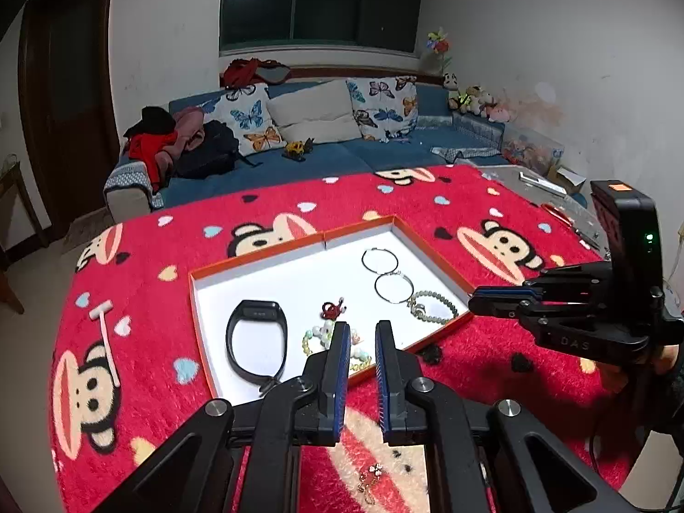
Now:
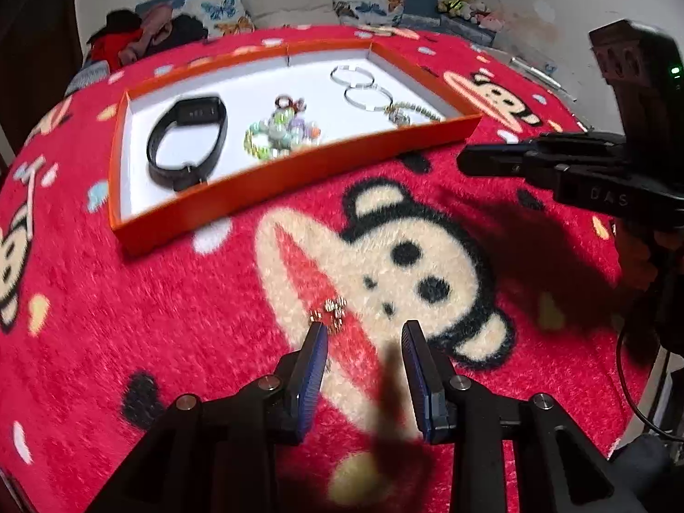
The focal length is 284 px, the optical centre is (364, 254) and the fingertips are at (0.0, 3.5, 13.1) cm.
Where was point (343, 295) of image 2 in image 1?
[380, 462]
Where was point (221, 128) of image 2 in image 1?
[284, 335]
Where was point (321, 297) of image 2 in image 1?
[366, 463]
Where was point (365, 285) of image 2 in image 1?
[393, 455]
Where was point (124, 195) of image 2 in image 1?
[215, 384]
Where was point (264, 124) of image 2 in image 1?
[316, 330]
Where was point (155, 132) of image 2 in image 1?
[229, 329]
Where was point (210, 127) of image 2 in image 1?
[272, 325]
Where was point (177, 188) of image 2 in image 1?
[262, 390]
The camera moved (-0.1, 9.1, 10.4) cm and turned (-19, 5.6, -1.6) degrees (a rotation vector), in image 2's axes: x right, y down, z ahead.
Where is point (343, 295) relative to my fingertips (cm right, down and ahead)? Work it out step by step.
Match in image 1: (380, 462)
Lens distortion: too large to triangulate
Estimated depth ≈ 16.2 cm
Right of the camera = (x - centre x) × depth / focal length = (343 - 364) × 16.2 / 284 = -1.2 cm
Down from the camera = (y - centre y) × depth / focal length = (295 - 254) × 16.2 / 284 = 2.3 cm
Offset = (right, down, depth) - fingertips = (-1.2, 2.3, 16.2) - (0.0, 3.5, 13.1) = (-1.2, -1.2, 3.1) cm
Would the fingertips close on that exact spot? no
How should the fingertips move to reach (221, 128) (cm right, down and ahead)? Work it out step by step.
Match in image 1: (284, 335)
Lens distortion: too large to triangulate
Estimated depth ≈ 18.9 cm
Right of the camera ≈ -11.3 cm
Down from the camera ≈ -10.0 cm
Offset = (right, down, depth) - fingertips = (-11.3, -10.0, 18.9) - (0.0, 3.5, 13.1) = (-11.3, -13.5, 5.8) cm
Would the fingertips close on that exact spot? no
